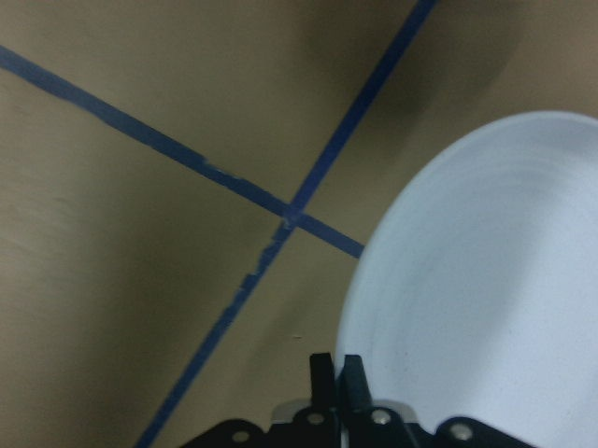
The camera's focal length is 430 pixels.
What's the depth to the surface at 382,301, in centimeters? 18.8 cm
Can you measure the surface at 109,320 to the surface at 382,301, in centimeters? 16.1 cm
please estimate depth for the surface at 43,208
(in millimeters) 225 mm
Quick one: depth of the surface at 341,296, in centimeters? 27.9 cm
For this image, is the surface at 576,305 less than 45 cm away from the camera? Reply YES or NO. YES
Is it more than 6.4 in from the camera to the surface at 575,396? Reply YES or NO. YES
